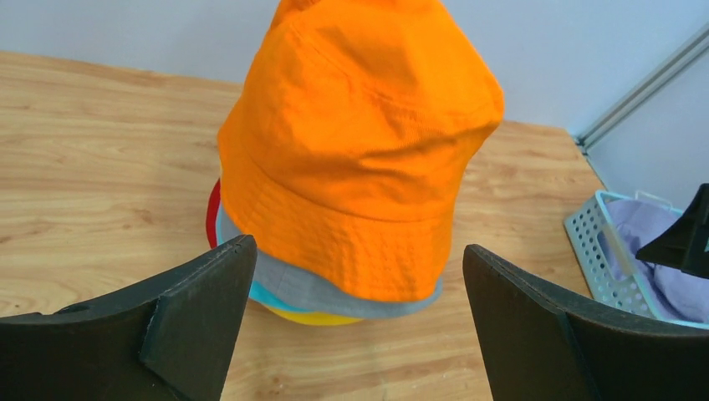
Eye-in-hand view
- How much more remote from the camera is point (587,52) than point (455,261)? Report lengths in centimetres.
- 13.9 centimeters
- Distance of point (119,46) from the lens? Report lengths in centimetres.
- 46.8 centimeters
- Quick one: depth of point (232,101)? Report lengths in centimetres.
- 52.5 centimeters
- Please tell me whether point (692,242) or point (461,57) is farther from the camera.
- point (692,242)
- Determine whether point (354,284) is located at a distance greater than 10 centimeters from the camera.
- yes
